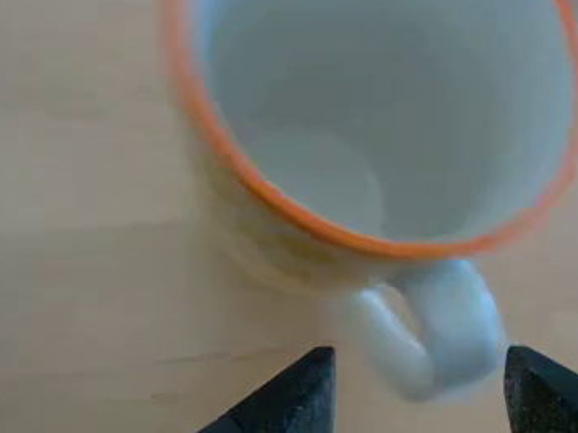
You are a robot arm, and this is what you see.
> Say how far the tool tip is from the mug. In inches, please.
About 4.4 inches
